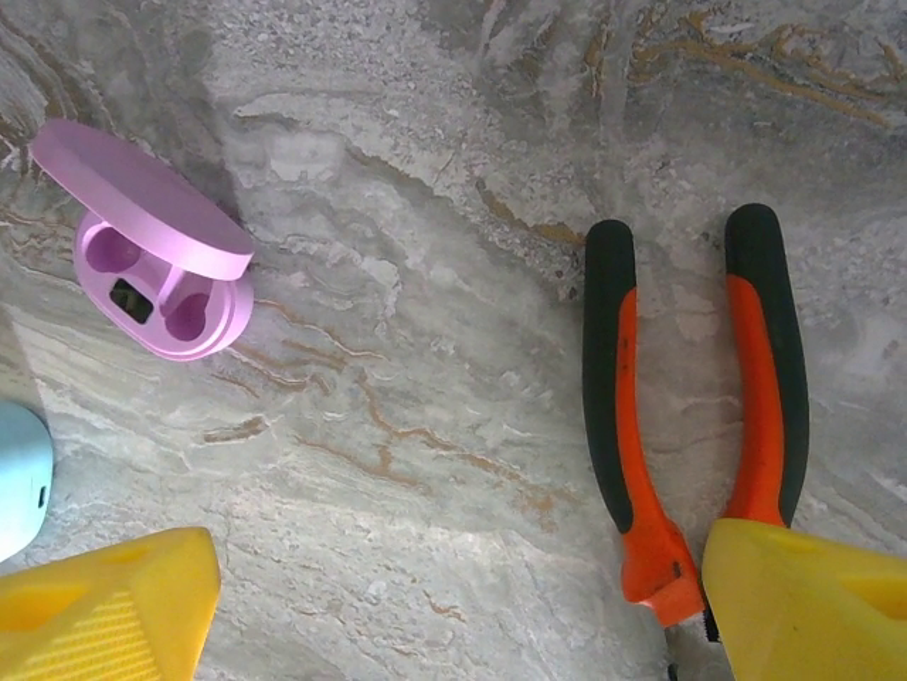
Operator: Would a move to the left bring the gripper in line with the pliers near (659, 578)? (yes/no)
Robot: no
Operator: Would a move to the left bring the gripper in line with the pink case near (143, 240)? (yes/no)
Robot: yes
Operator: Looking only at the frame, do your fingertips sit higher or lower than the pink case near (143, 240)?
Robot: In the frame, the fingertips appear lower than the pink case near (143, 240).
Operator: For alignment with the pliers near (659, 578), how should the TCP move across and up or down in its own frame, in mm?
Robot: The sideways and vertical offset from the gripper's axis to the pliers near (659, 578) is 52 mm to the right and 45 mm down.
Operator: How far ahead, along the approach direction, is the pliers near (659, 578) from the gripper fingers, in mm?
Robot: 33 mm from the fingertips.
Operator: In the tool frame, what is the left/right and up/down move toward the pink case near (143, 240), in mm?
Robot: You'd move 72 mm to the left and 39 mm up.
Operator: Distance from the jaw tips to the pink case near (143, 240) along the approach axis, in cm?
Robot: 5.5 cm ahead.
